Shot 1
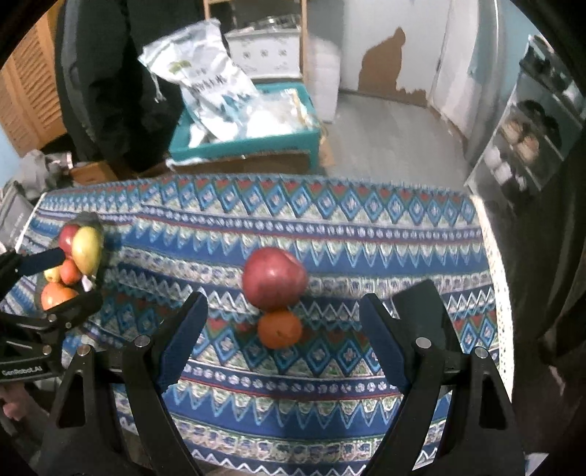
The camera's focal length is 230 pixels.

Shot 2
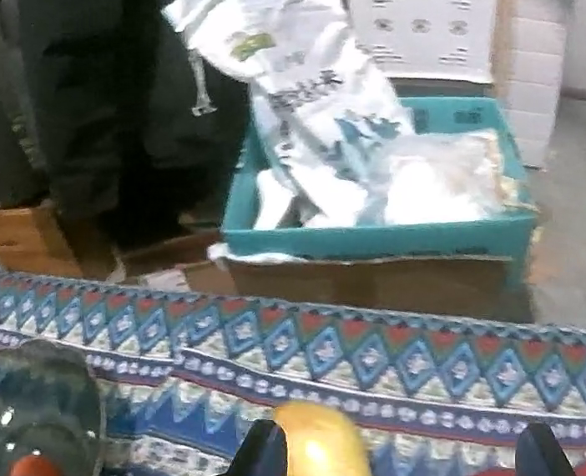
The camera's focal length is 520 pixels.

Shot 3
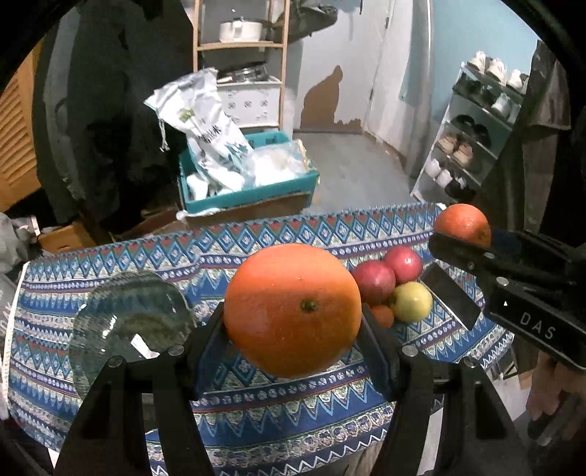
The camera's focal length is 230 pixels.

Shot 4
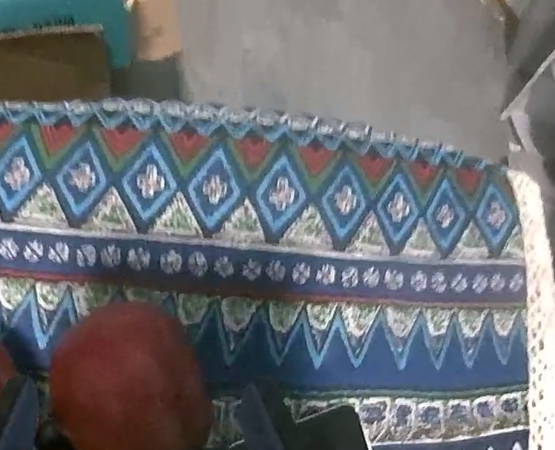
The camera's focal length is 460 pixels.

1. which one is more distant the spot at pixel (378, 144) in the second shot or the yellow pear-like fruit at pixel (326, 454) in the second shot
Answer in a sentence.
Of the spot at pixel (378, 144) in the second shot and the yellow pear-like fruit at pixel (326, 454) in the second shot, the one sitting further away is the spot at pixel (378, 144) in the second shot.
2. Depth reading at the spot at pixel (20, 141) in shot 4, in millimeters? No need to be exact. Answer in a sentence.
The depth of the spot at pixel (20, 141) in shot 4 is 217 mm.
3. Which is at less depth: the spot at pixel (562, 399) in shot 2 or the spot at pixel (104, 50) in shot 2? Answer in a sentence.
Between the spot at pixel (562, 399) in shot 2 and the spot at pixel (104, 50) in shot 2, the lens is nearest to the spot at pixel (562, 399) in shot 2.
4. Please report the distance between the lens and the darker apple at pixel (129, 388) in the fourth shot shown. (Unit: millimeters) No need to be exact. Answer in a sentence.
Along the camera's viewing axis, the darker apple at pixel (129, 388) in the fourth shot shown is 149 mm out.
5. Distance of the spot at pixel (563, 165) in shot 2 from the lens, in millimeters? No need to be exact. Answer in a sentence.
The distance between the camera and the spot at pixel (563, 165) in shot 2 comes out to 1168 mm.
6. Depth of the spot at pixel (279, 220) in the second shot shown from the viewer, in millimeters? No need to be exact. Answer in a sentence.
The depth of the spot at pixel (279, 220) in the second shot shown is 633 mm.
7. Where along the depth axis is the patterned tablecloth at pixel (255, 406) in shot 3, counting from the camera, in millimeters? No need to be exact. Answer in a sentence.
From the look of it, the patterned tablecloth at pixel (255, 406) in shot 3 is 219 mm from the camera.
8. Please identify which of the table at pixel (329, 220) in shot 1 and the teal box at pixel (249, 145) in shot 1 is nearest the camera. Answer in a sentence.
Between the table at pixel (329, 220) in shot 1 and the teal box at pixel (249, 145) in shot 1, the one closer to the camera is the table.
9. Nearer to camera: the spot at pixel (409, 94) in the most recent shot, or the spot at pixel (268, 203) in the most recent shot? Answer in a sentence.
Weighing the spot at pixel (409, 94) in the most recent shot against the spot at pixel (268, 203) in the most recent shot for camera distance, the nearer is the spot at pixel (268, 203) in the most recent shot.
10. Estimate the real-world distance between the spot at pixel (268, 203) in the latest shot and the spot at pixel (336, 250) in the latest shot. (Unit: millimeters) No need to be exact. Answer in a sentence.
The 3D distance between the spot at pixel (268, 203) in the latest shot and the spot at pixel (336, 250) in the latest shot comes to 46 mm.
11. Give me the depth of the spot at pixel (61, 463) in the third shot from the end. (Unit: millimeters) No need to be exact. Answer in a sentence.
In camera coordinates, the spot at pixel (61, 463) in the third shot from the end has a depth of 379 mm.
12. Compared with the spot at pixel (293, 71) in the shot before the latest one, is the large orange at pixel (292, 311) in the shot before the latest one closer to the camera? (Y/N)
Y
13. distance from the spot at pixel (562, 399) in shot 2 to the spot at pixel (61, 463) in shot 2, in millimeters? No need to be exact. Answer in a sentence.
The distance separating the spot at pixel (562, 399) in shot 2 and the spot at pixel (61, 463) in shot 2 is roughly 414 mm.
